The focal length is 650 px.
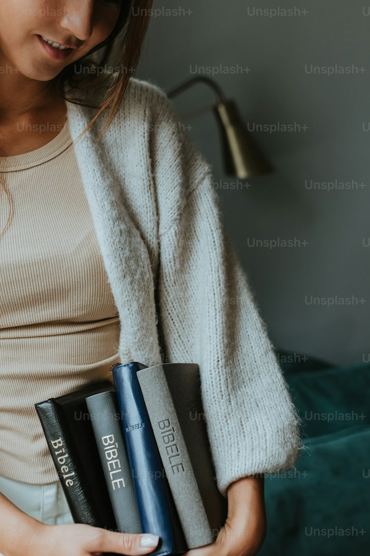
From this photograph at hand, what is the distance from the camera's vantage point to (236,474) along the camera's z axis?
82cm

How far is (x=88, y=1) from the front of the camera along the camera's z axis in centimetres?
80

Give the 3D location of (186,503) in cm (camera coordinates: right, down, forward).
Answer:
(0, 26, 74)

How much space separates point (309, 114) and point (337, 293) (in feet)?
1.72

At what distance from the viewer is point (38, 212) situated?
864mm

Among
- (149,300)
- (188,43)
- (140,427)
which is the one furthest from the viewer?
(188,43)

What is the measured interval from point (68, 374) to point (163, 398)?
169 millimetres

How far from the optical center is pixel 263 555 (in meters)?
1.23

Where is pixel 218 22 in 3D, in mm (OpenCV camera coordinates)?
(86, -662, 1735)

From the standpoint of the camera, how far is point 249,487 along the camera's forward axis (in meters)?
0.82

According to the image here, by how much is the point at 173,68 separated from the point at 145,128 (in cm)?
91

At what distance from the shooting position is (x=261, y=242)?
1.88 m

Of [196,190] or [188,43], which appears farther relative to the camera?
[188,43]

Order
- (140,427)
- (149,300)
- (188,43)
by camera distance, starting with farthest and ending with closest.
(188,43) > (149,300) > (140,427)

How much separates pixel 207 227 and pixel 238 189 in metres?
0.96

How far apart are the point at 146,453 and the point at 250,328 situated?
0.26m

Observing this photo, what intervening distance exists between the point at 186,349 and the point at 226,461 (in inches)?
6.6

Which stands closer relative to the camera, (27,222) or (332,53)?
(27,222)

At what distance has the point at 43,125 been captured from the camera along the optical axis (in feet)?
3.05

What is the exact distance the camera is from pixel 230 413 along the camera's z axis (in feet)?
2.80

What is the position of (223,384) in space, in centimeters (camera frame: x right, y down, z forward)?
(5, 14, 86)

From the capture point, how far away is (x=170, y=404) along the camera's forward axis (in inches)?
29.6

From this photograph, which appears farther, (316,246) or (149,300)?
(316,246)
